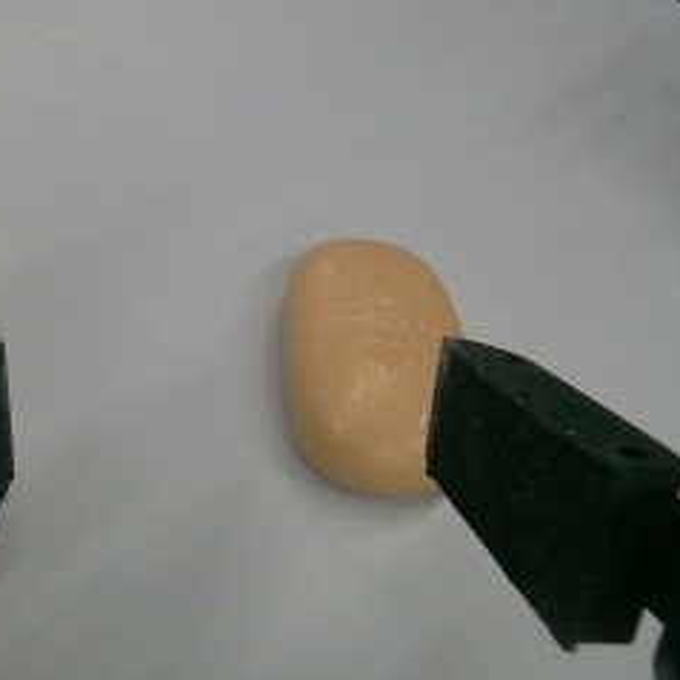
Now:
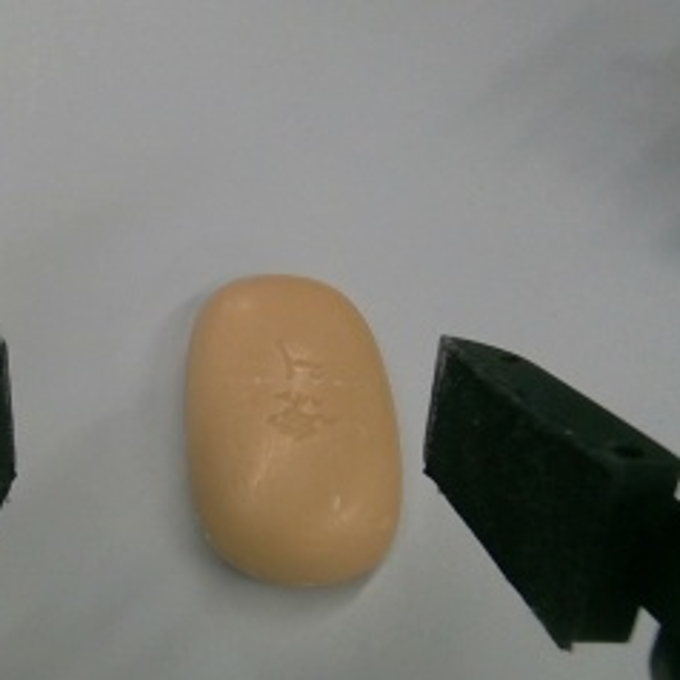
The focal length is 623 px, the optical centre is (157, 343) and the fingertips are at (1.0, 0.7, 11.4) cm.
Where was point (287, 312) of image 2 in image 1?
[373, 267]
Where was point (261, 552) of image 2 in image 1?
[351, 464]
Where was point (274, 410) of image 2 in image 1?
[367, 343]
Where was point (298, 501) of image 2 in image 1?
[391, 417]
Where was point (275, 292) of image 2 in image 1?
[361, 252]
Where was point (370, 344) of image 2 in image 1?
[445, 298]
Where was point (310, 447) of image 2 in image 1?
[399, 374]
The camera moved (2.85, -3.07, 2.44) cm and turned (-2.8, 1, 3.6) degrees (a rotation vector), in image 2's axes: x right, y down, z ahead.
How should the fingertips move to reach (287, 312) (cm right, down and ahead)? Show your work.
In image 1: (373, 267)
Lens distortion: small
Without the rotation = (373, 267) rotated by (2.8, -1, -3.6) degrees = (356, 223)
Shift in y = 223 - 312 = -89 px
Pixels from centre = 223 - 343 = -120 px
Depth = (focal length * move down - pixels from centre * move ahead) / shift = (623 * (-3.07) - (-120) * 2.44) / (-89) = (-1912.61 - (-292.8)) / (-89) = -1619.81 / (-89) = 18.2 cm
Right of the camera = (x - centre x) * depth / focal length = (287 - 157) * 18.2 / 623 = 3.8 cm
Down from the camera = (y - centre y) * depth / focal length = (312 - 343) * 18.2 / 623 = -0.9 cm
From the fingertips = (right, down, depth) - fingertips = (3.8, -0.9, 18.2) - (1.0, 0.7, 11.4) = (2.8, -1.6, 6.8) cm
Is that point where the fingertips would close? no
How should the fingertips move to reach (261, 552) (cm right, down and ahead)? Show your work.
In image 1: (351, 464)
Lens distortion: small
Without the rotation = (351, 464) rotated by (2.8, -1, -3.6) degrees = (344, 420)
Shift in y = 420 - 552 = -132 px
Pixels from centre = 420 - 343 = 77 px
Depth = (focal length * move down - pixels from centre * move ahead) / shift = (623 * (-3.07) - 77 * 2.44) / (-132) = (-1912.61 - 187.88) / (-132) = -2100.49 / (-132) = 15.9 cm
Right of the camera = (x - centre x) * depth / focal length = (261 - 157) * 15.9 / 623 = 2.7 cm
Down from the camera = (y - centre y) * depth / focal length = (552 - 343) * 15.9 / 623 = 5.3 cm
From the fingertips = (right, down, depth) - fingertips = (2.7, 5.3, 15.9) - (1.0, 0.7, 11.4) = (1.7, 4.6, 4.5) cm
Is that point where the fingertips would close? no
